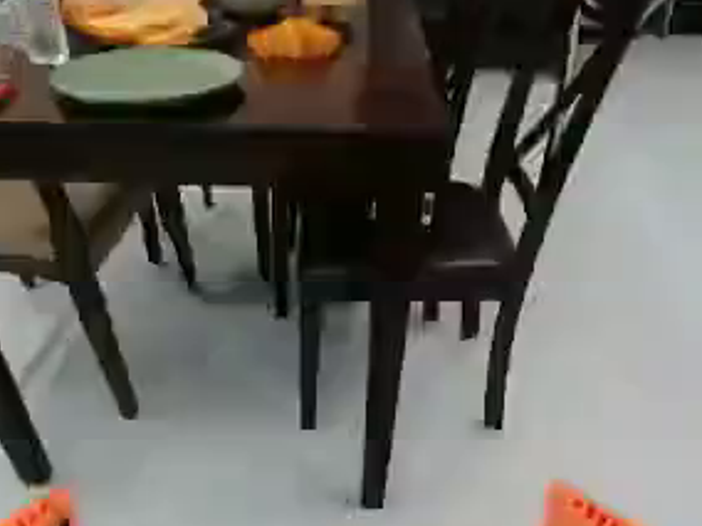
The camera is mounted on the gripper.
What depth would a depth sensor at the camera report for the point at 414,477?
Maybe 110.0cm.
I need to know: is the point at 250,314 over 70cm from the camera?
yes
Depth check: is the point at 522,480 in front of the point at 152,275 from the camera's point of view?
yes
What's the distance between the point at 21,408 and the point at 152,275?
That's roughly 75.9cm.
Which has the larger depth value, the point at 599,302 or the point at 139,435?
The point at 599,302 is deeper.
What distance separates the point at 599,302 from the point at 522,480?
Approximately 72.0cm.
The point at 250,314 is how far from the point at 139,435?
The distance is about 48.3cm.
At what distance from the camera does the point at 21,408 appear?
Depth: 97.4cm.
